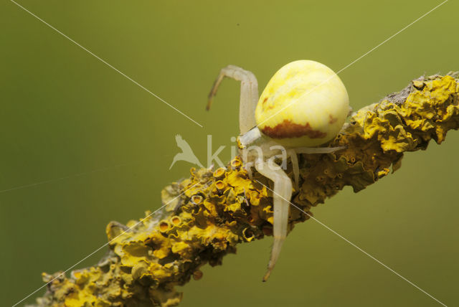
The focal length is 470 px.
The longest visible dimension of the yellow crab spider at <287, 127> is 0.017 m.
